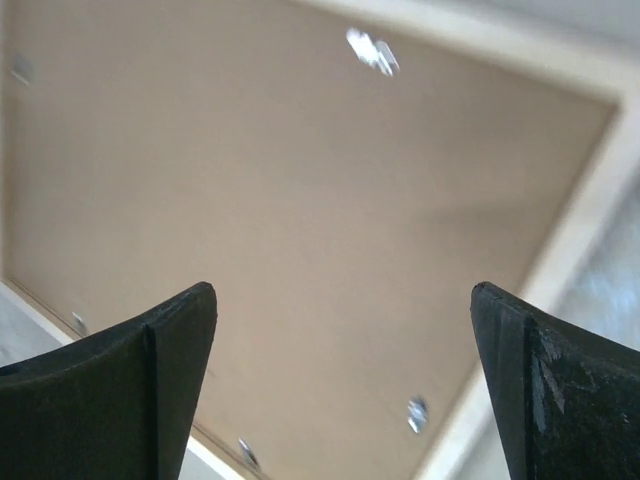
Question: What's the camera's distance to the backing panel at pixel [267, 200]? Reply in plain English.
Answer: From where the picture was taken, the backing panel at pixel [267, 200] is about 10.7 inches away.

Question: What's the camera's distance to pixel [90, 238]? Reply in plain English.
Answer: From where the picture was taken, pixel [90, 238] is about 14.8 inches away.

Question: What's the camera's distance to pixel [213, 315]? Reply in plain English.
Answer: From where the picture was taken, pixel [213, 315] is about 5.9 inches away.

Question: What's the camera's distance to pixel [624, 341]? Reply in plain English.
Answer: From where the picture was taken, pixel [624, 341] is about 7.4 inches away.

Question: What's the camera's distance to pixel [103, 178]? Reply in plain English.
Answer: From where the picture was taken, pixel [103, 178] is about 13.7 inches away.

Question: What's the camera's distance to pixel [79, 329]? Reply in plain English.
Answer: From where the picture was taken, pixel [79, 329] is about 16.3 inches away.

